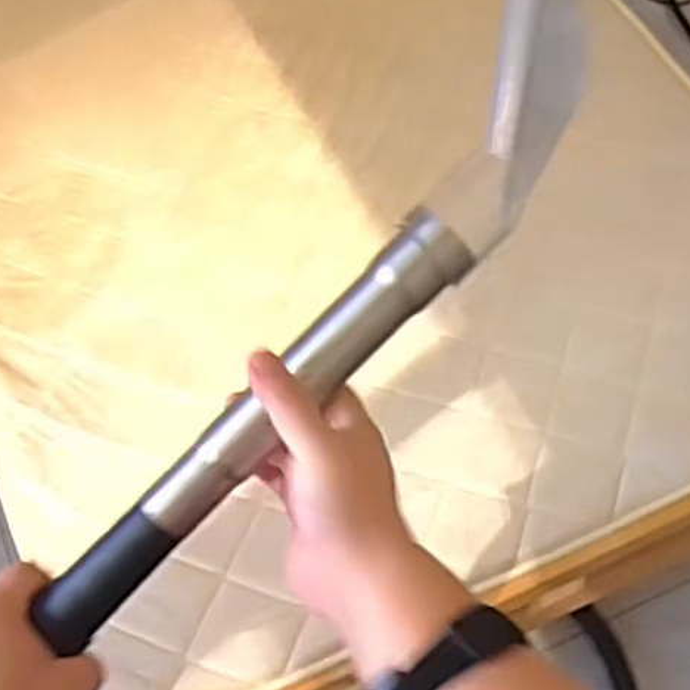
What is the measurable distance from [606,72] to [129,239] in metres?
0.795

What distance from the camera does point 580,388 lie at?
1256 millimetres

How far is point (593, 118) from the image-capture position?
149.3 cm

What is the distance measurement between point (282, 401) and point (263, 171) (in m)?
1.086

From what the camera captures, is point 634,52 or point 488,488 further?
point 634,52

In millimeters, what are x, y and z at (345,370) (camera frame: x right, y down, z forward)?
(1, 14, 492)

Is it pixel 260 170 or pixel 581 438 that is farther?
pixel 260 170

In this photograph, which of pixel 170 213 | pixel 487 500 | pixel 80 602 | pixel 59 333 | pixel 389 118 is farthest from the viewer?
pixel 389 118

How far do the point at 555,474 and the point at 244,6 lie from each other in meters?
0.988

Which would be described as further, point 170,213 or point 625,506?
point 170,213

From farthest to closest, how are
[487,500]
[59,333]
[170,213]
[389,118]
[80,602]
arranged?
1. [389,118]
2. [170,213]
3. [59,333]
4. [487,500]
5. [80,602]

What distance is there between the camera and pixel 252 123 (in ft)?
4.996

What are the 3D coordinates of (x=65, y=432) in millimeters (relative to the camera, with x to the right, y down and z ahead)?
(-350, 112, 1209)

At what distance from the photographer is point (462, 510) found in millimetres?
1121

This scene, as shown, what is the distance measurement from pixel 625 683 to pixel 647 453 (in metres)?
0.379

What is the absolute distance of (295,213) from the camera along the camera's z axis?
1.441m

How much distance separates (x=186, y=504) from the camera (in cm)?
48.6

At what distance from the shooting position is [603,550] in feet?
3.773

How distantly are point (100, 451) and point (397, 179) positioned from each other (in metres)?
0.610

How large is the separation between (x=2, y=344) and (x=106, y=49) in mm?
579

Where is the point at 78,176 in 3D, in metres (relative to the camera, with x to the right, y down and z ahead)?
(-0.391, -0.246, 1.447)

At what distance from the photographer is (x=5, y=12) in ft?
5.377

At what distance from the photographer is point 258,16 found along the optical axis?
1659mm
